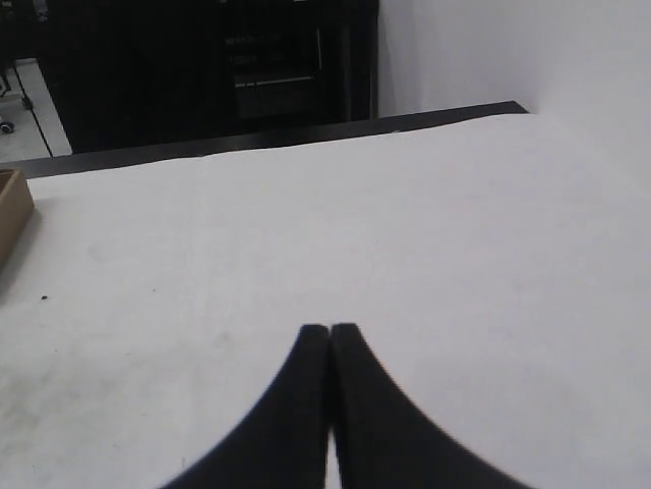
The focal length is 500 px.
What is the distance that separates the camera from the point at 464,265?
0.382m

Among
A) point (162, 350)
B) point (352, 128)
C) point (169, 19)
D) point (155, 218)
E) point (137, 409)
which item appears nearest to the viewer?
point (137, 409)

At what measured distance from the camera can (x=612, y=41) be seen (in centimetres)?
44.2

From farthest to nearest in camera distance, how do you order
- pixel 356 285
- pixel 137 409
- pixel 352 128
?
pixel 352 128 → pixel 356 285 → pixel 137 409

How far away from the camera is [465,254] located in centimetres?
39.4

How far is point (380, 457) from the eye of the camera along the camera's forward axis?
6.6cm

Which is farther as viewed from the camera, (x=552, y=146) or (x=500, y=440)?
(x=552, y=146)

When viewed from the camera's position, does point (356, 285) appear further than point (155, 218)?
No

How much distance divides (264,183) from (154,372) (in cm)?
23.8

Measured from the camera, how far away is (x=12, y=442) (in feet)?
0.908

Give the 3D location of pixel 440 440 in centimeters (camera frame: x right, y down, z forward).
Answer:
(1.6, 3.1, 7.1)

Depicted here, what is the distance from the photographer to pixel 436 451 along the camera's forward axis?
6.7 cm

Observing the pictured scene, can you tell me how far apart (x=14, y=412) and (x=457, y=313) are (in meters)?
0.281

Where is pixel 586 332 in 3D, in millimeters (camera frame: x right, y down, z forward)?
(166, 70, 320)

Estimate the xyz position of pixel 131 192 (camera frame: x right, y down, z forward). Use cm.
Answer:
(-19.5, -3.0, 50.2)

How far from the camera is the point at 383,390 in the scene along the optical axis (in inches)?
3.35

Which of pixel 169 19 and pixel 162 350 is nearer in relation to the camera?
pixel 162 350

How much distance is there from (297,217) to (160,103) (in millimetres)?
869

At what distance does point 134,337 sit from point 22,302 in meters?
0.105

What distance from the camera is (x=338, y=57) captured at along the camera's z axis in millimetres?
2037

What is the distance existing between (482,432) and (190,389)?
0.552ft

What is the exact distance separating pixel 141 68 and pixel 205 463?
1.215m

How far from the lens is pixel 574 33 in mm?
496
